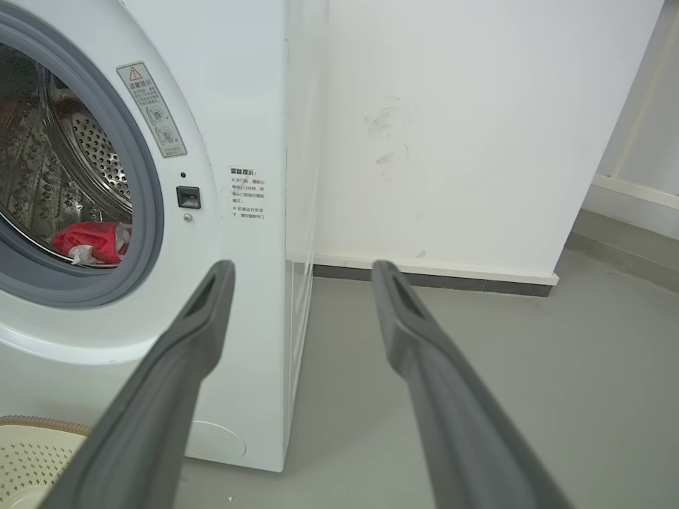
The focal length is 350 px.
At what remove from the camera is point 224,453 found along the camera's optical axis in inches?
21.09

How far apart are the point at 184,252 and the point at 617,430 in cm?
87.2

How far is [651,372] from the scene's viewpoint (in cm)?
87.0

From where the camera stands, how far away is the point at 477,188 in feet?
3.090

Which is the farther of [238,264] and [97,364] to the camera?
[97,364]

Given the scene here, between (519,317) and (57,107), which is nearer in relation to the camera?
(57,107)

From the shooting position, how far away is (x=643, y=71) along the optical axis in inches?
47.75

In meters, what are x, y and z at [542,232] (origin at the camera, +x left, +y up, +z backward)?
(-0.536, 0.061, -0.988)

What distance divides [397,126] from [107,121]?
2.335 ft

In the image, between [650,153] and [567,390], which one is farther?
[650,153]

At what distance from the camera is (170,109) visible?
0.290 m

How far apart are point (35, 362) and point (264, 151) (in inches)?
18.52

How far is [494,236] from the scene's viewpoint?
3.287ft

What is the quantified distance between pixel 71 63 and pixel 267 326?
0.314 metres

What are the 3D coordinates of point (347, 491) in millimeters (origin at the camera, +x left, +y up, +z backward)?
(-13, -386, -570)

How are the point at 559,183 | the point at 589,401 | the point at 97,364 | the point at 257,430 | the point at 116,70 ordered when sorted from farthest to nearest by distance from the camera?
the point at 559,183, the point at 589,401, the point at 257,430, the point at 97,364, the point at 116,70

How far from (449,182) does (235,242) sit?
2.415ft

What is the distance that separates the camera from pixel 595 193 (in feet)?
4.807

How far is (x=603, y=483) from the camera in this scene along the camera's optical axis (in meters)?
0.630

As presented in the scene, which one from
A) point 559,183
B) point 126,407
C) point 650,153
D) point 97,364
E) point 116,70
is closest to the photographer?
point 126,407

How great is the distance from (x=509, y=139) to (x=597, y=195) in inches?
33.36

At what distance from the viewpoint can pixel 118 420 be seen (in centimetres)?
6.0

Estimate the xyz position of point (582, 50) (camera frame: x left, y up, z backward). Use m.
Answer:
(-0.514, 0.433, -0.773)
